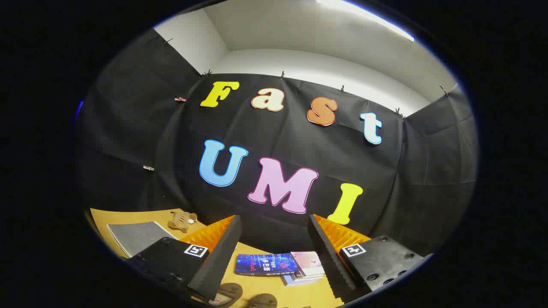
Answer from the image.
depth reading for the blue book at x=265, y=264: 445 mm.
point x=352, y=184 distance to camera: 781 mm.
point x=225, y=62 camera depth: 1189 mm.
